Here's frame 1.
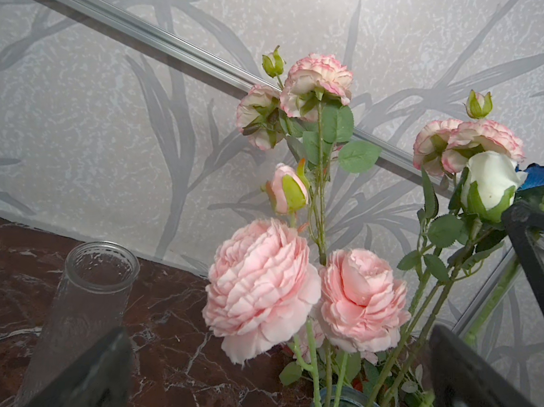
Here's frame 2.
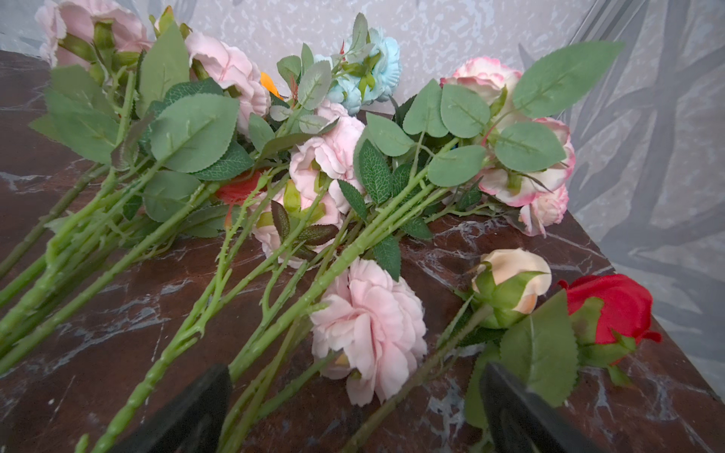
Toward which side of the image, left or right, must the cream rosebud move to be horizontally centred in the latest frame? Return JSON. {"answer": "left"}
